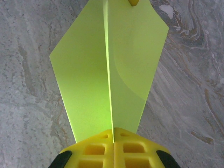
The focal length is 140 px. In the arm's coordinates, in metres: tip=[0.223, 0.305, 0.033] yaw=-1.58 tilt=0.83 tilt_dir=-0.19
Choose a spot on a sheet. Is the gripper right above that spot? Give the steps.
Sheet: at (88, 70)
Going straight down, the gripper lands at: (109, 136)
Error right in the picture ≈ -0.019 m
Error up in the picture ≈ 0.052 m
Picture right, in the arm's axes = (cos(yaw), sin(yaw)) = (cos(-1.58), sin(-1.58)) = (-0.009, -1.000)
Picture up, in the arm's axes = (-sin(yaw), cos(yaw)) = (1.000, -0.009)
Move = error right * picture right + error up * picture up = -0.019 * (-0.009, -1.000) + 0.052 * (1.000, -0.009) = (0.052, 0.019) m
Target = tip + move = (0.223, 0.305) + (0.052, 0.019) = (0.275, 0.324) m
Distance to move = sqrt(0.052^2 + 0.019^2) = 0.055 m
Lined up (within 0.02 m)? 0.055 >= 0.02, so no
